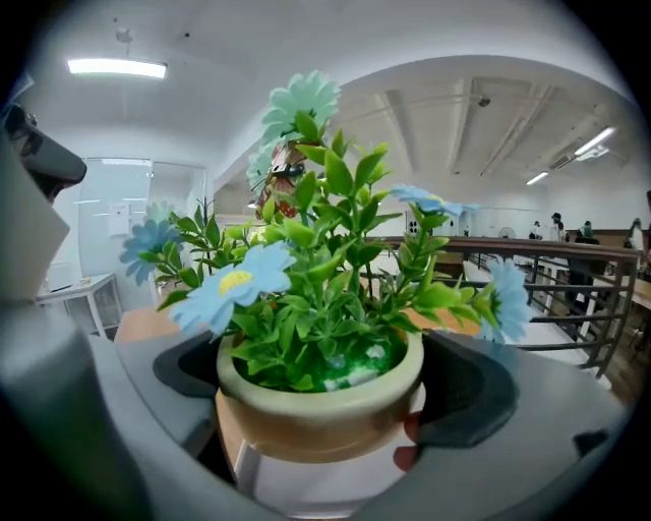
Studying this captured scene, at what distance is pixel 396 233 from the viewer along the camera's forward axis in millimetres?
7270

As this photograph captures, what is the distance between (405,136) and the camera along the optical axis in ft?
11.296

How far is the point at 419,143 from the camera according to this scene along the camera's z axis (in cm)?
365.1

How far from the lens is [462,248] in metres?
0.662

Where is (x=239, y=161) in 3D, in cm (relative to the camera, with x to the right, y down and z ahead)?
(-126.8, -143.8, 191.5)

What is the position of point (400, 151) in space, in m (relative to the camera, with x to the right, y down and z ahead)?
(2.452, -3.452, 4.126)

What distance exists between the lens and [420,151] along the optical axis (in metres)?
4.029

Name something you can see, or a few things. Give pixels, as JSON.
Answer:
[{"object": "tan-rimmed pot", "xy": [316, 391]}]

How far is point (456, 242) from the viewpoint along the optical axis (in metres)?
0.677

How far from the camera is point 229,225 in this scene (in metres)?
5.633

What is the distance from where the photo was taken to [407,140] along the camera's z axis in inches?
142.47
